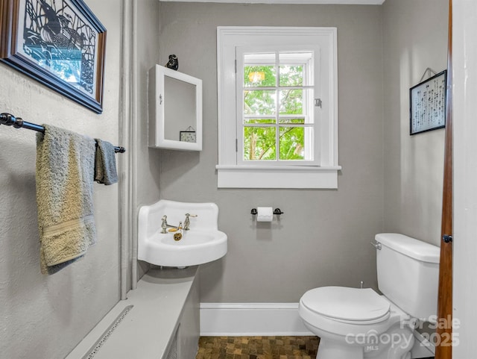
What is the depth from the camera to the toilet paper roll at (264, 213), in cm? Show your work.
Edge pixels: (256, 215), (273, 215)
True size across the line of sight ~ 12.2 cm
Apparent size = 273 - 256 = 17 px
Focal length ~ 260 px
Distance = focal length * true size / apparent size = 260 * 12.2 / 17 = 186.6 cm
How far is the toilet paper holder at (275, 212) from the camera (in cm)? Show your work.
Edge pixels: (250, 212), (283, 212)
True size across the line of sight ~ 23.5 cm
Apparent size = 283 - 250 = 33 px
Distance = focal length * true size / apparent size = 260 * 23.5 / 33 = 185.2 cm
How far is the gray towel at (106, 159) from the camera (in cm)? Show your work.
Edge pixels: (106, 141), (106, 185)
True size across the line of sight ~ 15.5 cm
Apparent size = 185 - 141 = 44 px
Distance = focal length * true size / apparent size = 260 * 15.5 / 44 = 91.6 cm
